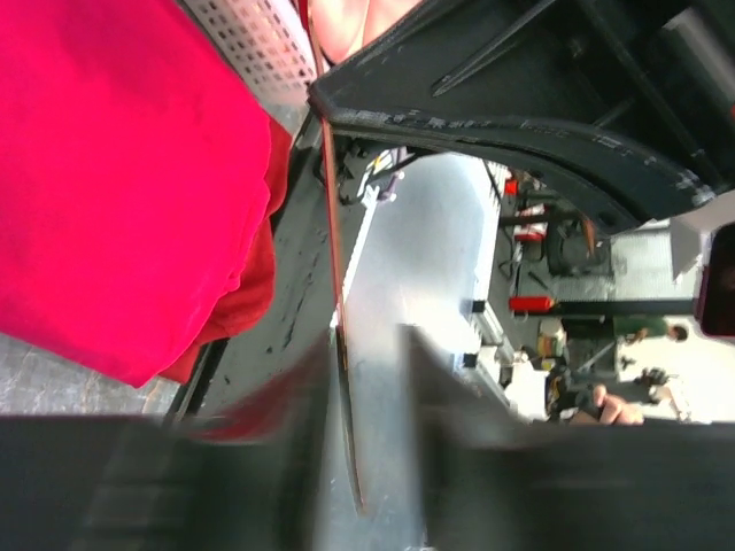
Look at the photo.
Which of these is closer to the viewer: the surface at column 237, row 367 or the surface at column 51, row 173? surface at column 51, row 173
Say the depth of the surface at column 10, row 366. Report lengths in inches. 9.3
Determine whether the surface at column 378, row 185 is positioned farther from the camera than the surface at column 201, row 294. yes
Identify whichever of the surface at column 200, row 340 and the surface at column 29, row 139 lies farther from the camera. surface at column 200, row 340
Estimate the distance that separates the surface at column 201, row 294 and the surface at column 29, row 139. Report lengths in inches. 5.0
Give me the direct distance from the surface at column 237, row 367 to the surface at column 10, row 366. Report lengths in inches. 6.2
